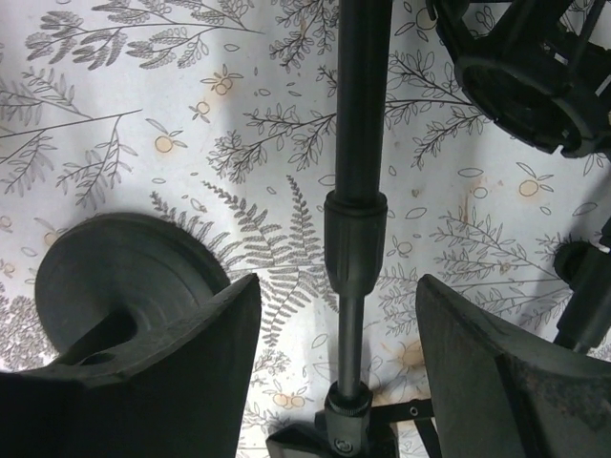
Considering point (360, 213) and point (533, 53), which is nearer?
point (533, 53)

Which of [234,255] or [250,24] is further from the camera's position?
[234,255]

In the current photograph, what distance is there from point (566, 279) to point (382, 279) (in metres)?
0.09

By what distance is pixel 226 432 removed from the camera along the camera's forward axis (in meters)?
0.10

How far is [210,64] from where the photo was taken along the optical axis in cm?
19.1

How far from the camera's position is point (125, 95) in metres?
0.20

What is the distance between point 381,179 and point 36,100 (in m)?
0.17

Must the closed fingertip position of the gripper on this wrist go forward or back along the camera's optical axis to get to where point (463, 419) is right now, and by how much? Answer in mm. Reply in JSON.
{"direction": "back", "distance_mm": 61}

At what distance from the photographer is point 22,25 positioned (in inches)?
7.84

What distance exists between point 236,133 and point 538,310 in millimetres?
178

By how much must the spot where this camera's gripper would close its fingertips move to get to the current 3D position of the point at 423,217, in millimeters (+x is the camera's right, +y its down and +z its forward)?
(46, -26, 50)

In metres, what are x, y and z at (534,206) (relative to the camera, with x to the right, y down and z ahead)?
(0.109, -0.011, 0.188)

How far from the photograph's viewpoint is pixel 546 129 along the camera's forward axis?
0.452ft

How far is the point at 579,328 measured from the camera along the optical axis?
168 mm

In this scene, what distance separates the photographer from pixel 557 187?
18.4cm

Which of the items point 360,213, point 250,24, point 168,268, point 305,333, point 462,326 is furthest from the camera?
point 305,333

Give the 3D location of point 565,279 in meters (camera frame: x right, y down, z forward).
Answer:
(0.127, 0.024, 0.190)

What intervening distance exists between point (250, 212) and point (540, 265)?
0.15 metres

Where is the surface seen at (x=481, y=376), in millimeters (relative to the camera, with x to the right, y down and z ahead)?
(34, 28, 76)

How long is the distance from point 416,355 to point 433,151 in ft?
0.37

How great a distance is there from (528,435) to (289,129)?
0.16 m

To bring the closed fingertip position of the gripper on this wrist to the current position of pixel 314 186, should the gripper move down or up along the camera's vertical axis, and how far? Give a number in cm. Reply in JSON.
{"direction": "up", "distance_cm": 4.1}

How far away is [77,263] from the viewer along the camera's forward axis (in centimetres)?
21.6

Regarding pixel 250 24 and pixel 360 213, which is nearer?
pixel 360 213

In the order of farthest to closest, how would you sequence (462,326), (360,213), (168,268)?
1. (168,268)
2. (360,213)
3. (462,326)

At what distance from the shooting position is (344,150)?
0.15 metres

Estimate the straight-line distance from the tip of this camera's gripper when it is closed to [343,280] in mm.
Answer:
18
